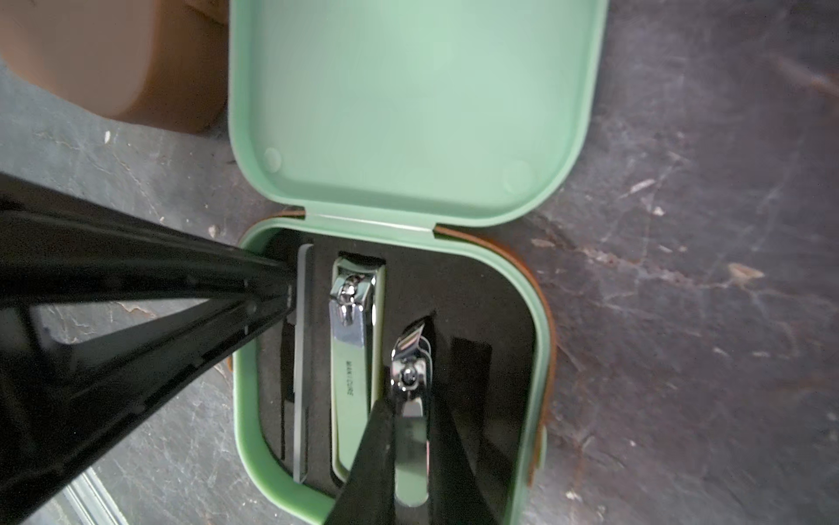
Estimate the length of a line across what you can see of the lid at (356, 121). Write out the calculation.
True size ≈ 11.3 cm
Endpoints: (228, 121), (589, 121)
Apparent size = 589 - 228 = 361 px
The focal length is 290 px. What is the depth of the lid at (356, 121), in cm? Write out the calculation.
Distance from the camera = focal length · true size / apparent size = 290 · 11.3 / 361 = 9.1 cm
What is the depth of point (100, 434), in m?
0.071
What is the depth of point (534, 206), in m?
0.082
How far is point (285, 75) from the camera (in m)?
0.099
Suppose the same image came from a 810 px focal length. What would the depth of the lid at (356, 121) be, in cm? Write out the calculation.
Distance from the camera = focal length · true size / apparent size = 810 · 11.3 / 361 = 25.4 cm
